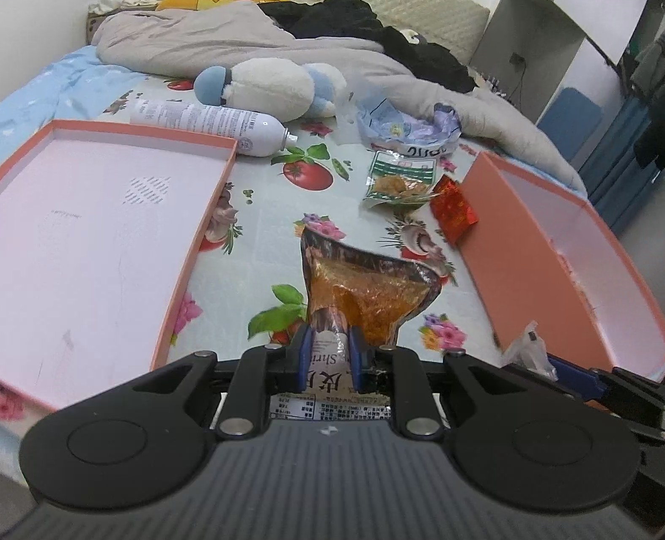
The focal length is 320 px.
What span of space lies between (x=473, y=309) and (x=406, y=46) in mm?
800

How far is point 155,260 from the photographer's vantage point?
259mm

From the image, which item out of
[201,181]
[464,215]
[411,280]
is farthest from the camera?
[464,215]

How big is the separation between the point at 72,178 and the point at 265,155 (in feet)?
0.861

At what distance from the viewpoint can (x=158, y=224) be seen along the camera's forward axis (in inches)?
11.21

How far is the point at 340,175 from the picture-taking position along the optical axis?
434 mm

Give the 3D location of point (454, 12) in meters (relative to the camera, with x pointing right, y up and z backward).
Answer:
(0.765, 1.600, -1.365)

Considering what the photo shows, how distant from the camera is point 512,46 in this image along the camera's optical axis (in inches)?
59.80

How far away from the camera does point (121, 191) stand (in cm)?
29.4

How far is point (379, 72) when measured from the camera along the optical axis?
1.992ft

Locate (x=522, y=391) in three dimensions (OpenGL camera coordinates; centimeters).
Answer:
(5.2, -3.4, -7.1)

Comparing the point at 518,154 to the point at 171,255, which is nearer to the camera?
the point at 171,255

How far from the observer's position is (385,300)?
16.1cm

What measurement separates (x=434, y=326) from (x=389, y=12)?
192.6 centimetres

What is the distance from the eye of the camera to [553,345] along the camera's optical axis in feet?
0.793

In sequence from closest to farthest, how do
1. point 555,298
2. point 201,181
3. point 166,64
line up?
1. point 555,298
2. point 201,181
3. point 166,64

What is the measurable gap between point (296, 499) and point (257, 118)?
1.347 feet

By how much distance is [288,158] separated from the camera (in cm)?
42.5

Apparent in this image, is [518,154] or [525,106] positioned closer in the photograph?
[518,154]

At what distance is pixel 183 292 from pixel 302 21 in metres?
0.938

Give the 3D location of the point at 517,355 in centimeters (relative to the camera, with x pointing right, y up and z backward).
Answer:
(11.3, -5.3, -16.4)

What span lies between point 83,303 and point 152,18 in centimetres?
97.6

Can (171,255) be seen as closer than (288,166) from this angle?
Yes
